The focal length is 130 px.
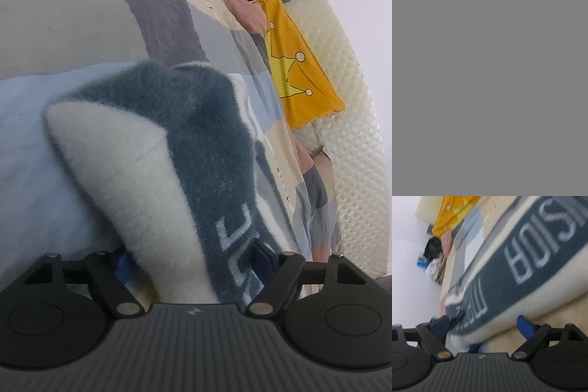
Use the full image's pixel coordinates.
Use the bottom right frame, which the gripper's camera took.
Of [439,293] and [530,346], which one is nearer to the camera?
[530,346]

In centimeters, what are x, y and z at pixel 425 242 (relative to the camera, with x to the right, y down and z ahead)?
(-84.4, -67.4, 147.1)

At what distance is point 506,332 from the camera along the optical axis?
0.693 ft

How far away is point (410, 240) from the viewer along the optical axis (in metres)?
1.396

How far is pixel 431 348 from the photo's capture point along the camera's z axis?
6.2 cm

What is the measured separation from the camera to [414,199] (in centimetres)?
91.6

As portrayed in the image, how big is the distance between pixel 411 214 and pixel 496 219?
1275 mm

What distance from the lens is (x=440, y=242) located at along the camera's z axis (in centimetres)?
123.7

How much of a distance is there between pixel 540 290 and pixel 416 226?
5.408ft

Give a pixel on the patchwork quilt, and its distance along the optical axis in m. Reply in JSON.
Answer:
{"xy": [473, 221], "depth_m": 0.671}

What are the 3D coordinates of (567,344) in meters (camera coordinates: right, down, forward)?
(0.044, 0.029, 0.061)

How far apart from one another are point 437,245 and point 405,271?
50.4cm

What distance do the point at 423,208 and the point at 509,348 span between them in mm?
1389

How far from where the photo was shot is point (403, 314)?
1123mm

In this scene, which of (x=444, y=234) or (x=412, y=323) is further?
(x=412, y=323)

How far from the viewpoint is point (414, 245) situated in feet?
4.820

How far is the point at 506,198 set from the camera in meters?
0.400

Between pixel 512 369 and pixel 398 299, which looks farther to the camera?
pixel 398 299
